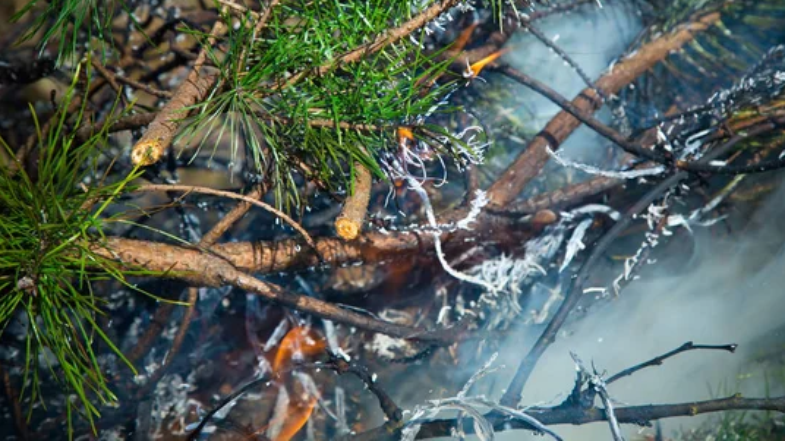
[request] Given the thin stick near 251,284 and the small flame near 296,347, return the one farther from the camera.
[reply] The small flame
